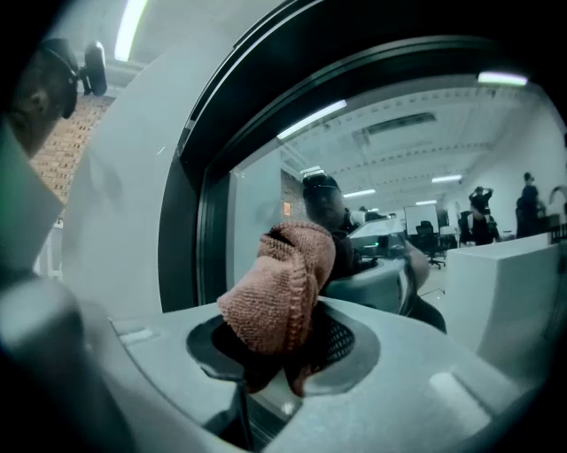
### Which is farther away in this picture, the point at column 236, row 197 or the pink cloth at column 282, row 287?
The point at column 236, row 197.

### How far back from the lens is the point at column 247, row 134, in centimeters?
Approx. 25 centimeters.

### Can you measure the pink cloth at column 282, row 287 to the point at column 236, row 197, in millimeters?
Approx. 437 millimeters.

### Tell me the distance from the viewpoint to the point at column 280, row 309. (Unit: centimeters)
Approx. 6 centimeters.

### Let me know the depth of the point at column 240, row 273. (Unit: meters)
Approx. 0.43 meters.

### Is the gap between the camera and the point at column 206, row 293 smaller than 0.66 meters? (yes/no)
Yes.

